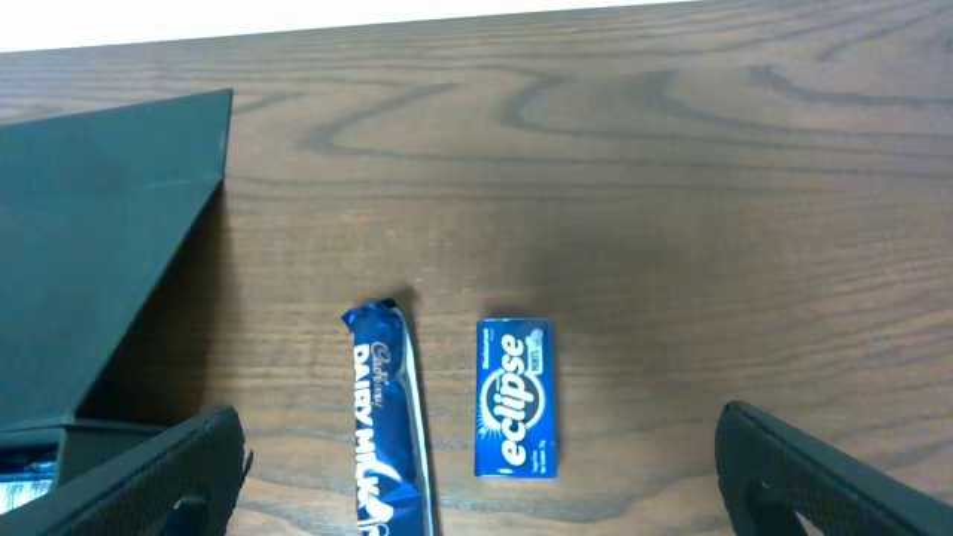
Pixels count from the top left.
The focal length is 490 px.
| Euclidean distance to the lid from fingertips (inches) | 14 |
